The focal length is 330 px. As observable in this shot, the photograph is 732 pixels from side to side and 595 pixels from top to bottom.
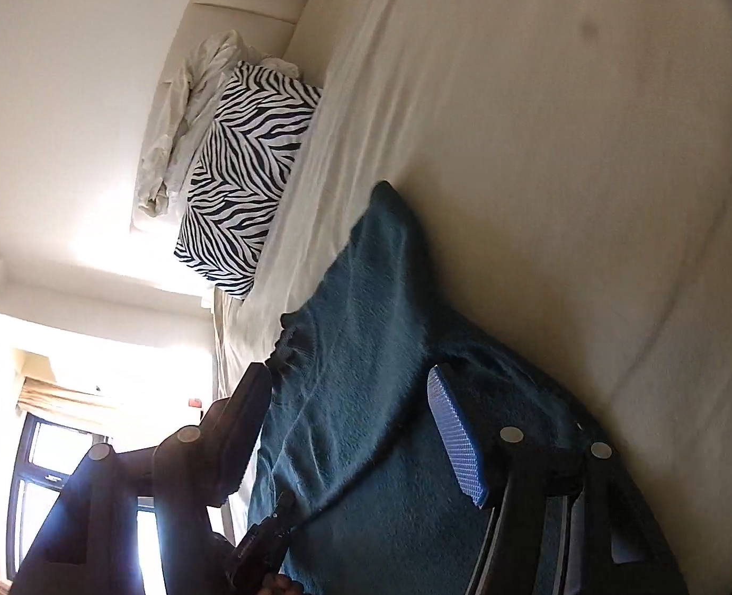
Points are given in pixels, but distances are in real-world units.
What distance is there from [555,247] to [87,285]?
2659 mm

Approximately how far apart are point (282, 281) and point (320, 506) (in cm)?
35.4

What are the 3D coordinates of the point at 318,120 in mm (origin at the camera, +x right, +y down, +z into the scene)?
(-76, -292, 474)

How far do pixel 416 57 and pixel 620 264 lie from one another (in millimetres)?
250

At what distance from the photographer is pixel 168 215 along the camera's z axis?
82.7cm

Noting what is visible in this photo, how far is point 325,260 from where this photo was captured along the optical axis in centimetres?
36.5

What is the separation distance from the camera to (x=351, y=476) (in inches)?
8.92

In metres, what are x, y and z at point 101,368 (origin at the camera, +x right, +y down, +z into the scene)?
(-1.962, 0.557, 1.793)

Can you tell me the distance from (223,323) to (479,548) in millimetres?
1231

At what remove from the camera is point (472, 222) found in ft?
0.593

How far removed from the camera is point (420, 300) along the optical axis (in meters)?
0.191

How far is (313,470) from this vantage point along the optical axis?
0.962 ft

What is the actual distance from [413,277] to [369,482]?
15.4cm

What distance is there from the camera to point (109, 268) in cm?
172.0

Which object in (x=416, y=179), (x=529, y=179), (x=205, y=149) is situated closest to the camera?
(x=529, y=179)

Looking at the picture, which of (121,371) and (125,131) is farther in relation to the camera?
(121,371)

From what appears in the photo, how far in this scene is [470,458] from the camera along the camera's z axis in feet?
0.239

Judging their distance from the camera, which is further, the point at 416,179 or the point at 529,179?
the point at 416,179

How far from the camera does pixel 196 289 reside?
2.083 meters

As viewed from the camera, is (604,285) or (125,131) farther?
(125,131)

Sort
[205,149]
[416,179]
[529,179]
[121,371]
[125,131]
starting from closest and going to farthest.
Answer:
[529,179] → [416,179] → [205,149] → [125,131] → [121,371]

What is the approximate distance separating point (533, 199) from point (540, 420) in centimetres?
10.5

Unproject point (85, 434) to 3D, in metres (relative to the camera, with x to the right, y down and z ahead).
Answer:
(-2.434, 1.244, 1.855)
